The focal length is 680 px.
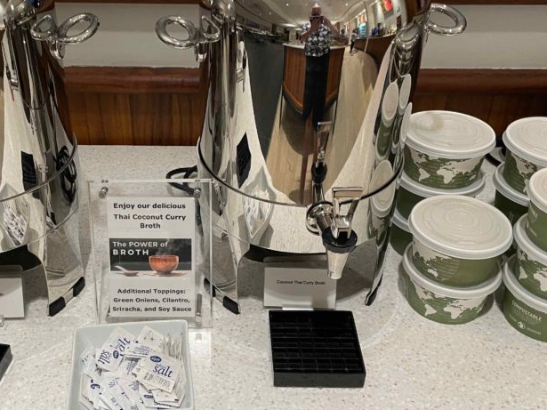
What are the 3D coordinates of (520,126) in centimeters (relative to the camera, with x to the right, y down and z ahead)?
(33, -10, 95)

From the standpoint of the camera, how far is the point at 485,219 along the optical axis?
2.78ft

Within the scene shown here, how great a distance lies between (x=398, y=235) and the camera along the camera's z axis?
0.97 metres

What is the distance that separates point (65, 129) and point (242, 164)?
23cm

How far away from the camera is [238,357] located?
798 millimetres

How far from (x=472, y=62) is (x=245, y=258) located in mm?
501

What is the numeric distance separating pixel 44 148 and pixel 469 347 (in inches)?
21.6

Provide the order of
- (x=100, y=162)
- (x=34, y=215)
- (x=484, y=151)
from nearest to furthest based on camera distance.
(x=34, y=215) → (x=484, y=151) → (x=100, y=162)

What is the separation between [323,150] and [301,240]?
0.37ft

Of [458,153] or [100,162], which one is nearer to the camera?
[458,153]

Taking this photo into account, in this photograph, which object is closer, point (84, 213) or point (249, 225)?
point (249, 225)

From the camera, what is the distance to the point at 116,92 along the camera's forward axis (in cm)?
106

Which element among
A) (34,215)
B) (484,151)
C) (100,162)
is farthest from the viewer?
(100,162)

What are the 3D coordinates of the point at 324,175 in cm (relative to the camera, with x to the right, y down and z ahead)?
(5, -3, 73)

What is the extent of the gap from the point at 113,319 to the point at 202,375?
134 millimetres

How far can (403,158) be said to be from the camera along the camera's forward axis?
0.85m

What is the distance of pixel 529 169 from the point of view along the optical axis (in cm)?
91

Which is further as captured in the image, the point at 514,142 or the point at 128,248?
the point at 514,142

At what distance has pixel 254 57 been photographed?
0.67 meters

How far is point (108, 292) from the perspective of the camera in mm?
789

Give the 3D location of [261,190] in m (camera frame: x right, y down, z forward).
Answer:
(-0.01, -0.02, 0.75)

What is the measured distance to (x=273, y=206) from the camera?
75cm

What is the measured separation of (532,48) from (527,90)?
0.07 metres
